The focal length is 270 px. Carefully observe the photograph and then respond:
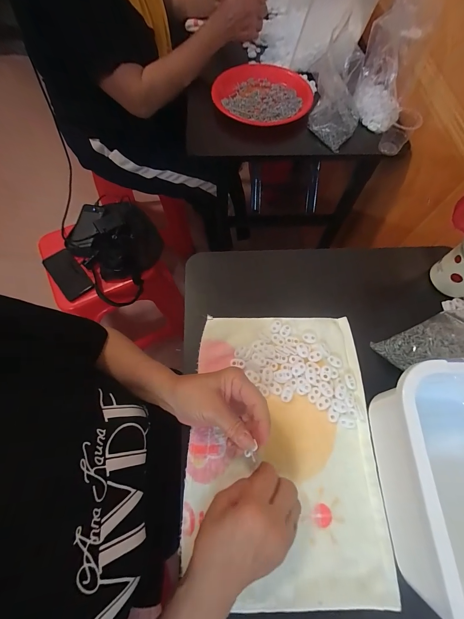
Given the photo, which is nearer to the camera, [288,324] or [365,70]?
[288,324]

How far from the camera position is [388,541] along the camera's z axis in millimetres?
314

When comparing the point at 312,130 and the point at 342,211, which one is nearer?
the point at 312,130

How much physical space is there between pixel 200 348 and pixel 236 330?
2.42 inches

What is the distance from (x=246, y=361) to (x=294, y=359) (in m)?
0.071

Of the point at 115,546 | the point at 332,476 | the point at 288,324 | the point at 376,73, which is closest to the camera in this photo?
the point at 115,546

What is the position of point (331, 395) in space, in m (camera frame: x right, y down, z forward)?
(0.137, 0.119, 0.371)

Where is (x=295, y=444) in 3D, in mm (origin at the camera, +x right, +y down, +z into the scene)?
(85, 179, 356)

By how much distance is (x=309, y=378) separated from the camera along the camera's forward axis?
37.7 cm

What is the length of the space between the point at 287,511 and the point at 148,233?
698 millimetres

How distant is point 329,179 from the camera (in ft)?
3.384

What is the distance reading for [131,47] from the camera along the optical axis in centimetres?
84.6

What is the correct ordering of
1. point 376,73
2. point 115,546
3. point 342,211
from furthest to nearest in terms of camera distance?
1. point 342,211
2. point 376,73
3. point 115,546

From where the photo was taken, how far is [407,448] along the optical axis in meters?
0.333

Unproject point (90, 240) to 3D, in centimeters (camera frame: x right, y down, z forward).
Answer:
(-40.7, -19.7, 77.4)

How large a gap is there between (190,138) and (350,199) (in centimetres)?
46.0

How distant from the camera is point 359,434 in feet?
1.179

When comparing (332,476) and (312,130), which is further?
(312,130)

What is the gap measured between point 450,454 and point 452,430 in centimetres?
3.3

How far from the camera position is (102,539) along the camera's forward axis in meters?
0.239

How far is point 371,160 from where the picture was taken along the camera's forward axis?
0.627m

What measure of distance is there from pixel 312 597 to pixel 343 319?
33.6 centimetres

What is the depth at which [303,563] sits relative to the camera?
305 millimetres
